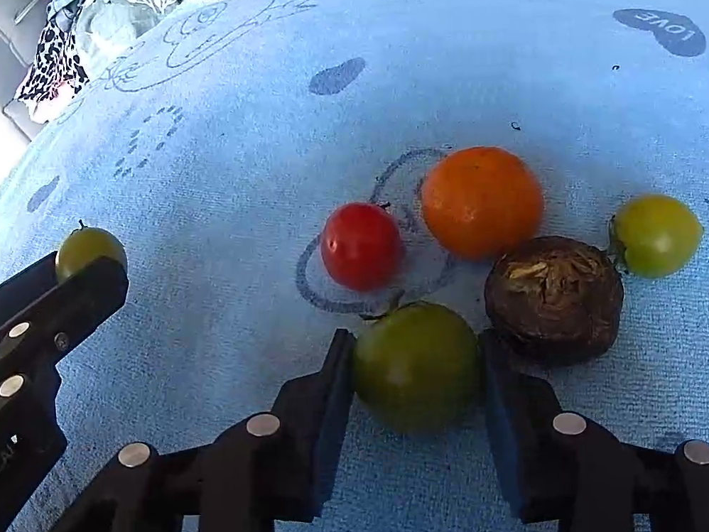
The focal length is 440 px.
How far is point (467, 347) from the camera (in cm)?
10.7
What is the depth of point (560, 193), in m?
0.160
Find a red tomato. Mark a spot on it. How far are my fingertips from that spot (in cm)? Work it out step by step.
Where the fingertips would meet: pixel (415, 355), depth ≈ 12.9 cm
Red tomato: pixel (364, 251), depth ≈ 13.5 cm
Forward = object depth - fingertip depth = 13.5 - 12.9 = 0.6 cm
Right of the fingertips ≈ -1.6 cm
Down from the fingertips ≈ -3.1 cm
Straight-line distance = sqrt(forward^2 + right^2 + down^2) = sqrt(0.6^2 + (-1.6)^2 + (-3.1)^2) = 3.5 cm
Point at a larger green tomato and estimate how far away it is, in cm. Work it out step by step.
Position in the image: (418, 359)
Opposite edges: (371, 411), (467, 324)
Size in the image = sqrt((467 - 371)^2 + (411 - 324)^2) = 130 px
Real size ≈ 3.3 cm
Distance = focal length * real size / size in the image = 440 * 3.3 / 130 = 11.2 cm
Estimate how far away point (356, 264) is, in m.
0.135
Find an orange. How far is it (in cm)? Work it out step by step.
Position in the image: (482, 202)
Opposite edges: (429, 230), (530, 173)
Size in the image = sqrt((530 - 429)^2 + (230 - 173)^2) = 116 px
Real size ≈ 3.7 cm
Distance = focal length * real size / size in the image = 440 * 3.7 / 116 = 14.0 cm
